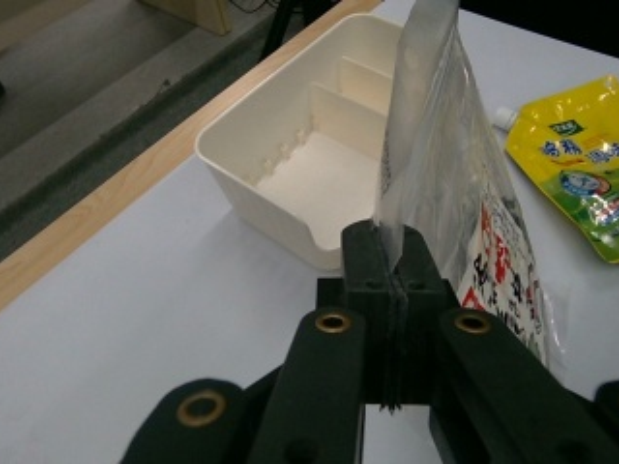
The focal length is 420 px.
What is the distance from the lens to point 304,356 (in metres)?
0.065

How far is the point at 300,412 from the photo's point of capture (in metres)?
0.054

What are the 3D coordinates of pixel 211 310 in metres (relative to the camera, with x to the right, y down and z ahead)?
(-0.081, 0.065, 0.355)

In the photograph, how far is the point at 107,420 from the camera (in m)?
0.316

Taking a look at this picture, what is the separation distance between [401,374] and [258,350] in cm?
26.7

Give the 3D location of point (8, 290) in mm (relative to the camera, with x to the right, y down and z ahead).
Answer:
(-281, 55, 408)

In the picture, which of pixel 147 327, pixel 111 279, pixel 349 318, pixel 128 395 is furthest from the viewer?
pixel 111 279

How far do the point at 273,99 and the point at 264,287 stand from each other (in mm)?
169

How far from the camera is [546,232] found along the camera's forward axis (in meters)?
0.359

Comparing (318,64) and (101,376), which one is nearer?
(101,376)

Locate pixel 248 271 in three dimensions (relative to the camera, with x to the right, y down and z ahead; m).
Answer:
(-0.053, 0.035, 0.372)

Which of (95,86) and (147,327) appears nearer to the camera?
(147,327)

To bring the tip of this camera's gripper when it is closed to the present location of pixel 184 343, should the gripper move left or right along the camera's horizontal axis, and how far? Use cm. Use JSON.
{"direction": "left", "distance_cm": 11.6}

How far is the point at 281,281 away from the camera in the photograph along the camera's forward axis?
0.362 meters

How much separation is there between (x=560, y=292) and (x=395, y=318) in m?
0.313

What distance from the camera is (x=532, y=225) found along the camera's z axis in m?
0.364

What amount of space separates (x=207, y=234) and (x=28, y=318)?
164mm

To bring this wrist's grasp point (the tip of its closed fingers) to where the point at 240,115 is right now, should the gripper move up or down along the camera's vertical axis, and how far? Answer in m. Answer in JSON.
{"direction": "up", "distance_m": 0.107}

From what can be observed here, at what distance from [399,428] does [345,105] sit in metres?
0.279

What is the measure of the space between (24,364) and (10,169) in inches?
49.41

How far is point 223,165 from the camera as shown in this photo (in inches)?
14.63

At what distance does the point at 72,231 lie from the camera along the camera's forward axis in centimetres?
44.0

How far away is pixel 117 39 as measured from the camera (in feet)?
5.526

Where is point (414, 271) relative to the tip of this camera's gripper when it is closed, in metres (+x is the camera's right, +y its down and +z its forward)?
(0.006, 0.001, -0.026)

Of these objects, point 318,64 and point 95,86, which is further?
point 95,86

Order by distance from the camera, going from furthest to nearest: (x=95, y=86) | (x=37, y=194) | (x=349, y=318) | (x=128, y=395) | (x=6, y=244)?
(x=95, y=86)
(x=37, y=194)
(x=6, y=244)
(x=128, y=395)
(x=349, y=318)

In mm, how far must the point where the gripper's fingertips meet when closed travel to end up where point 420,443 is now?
227
